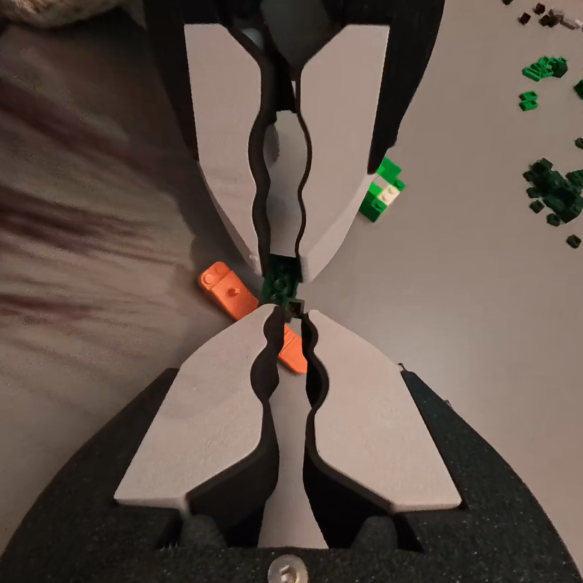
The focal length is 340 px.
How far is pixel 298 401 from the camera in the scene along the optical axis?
16.7cm

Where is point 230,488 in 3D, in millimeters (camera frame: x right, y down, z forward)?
(-12, 38, 61)

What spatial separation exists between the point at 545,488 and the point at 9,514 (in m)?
0.254

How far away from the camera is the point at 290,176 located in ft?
0.749

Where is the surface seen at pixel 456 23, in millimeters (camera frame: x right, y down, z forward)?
(148, -235, 347)

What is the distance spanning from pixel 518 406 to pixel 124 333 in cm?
21.9

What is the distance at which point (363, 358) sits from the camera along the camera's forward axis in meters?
0.097

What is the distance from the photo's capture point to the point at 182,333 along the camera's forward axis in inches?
6.67

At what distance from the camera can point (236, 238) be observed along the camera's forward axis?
0.516ft

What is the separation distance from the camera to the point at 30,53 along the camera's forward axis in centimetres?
22.3

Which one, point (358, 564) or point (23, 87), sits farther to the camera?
point (23, 87)

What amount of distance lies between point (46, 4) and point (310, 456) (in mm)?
281

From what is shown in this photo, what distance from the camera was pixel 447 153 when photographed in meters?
0.272

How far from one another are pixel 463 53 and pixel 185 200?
0.946ft

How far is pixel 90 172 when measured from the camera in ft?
0.648

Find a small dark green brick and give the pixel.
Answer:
(295, 307)

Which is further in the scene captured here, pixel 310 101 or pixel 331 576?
pixel 310 101

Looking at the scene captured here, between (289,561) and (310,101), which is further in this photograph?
(310,101)
